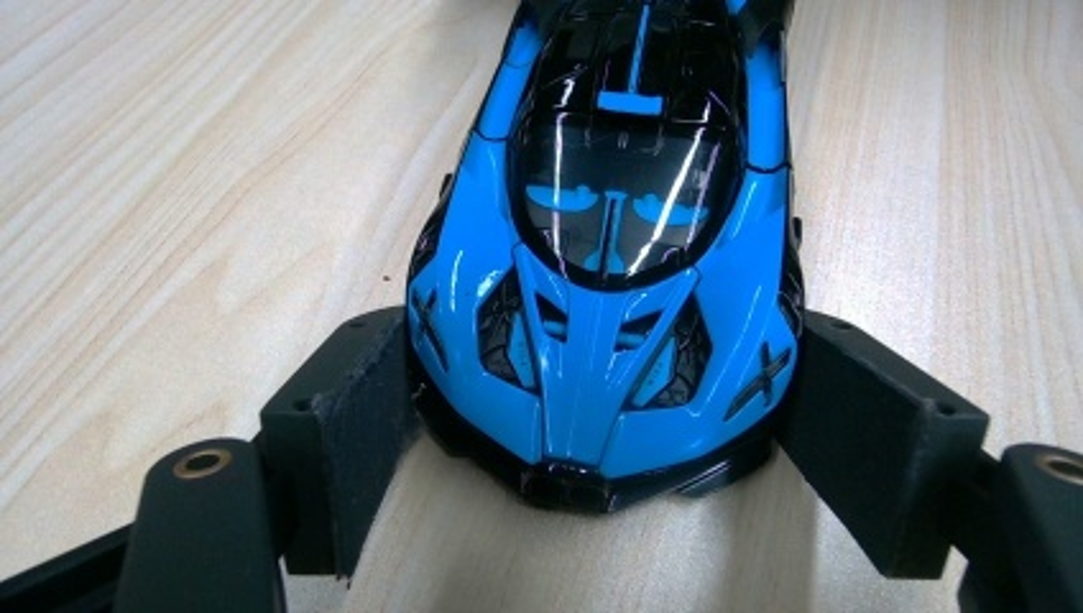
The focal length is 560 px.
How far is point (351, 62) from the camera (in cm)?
16.1
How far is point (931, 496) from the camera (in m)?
0.063
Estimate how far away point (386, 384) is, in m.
0.080
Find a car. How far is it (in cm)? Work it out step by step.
Location: (606, 287)
Edges: (412, 256), (795, 256)
Apparent size = 795 - 412 = 383 px
True size ~ 6.0 cm
Distance from the camera = focal length * true size / apparent size = 560 * 6.0 / 383 = 8.8 cm
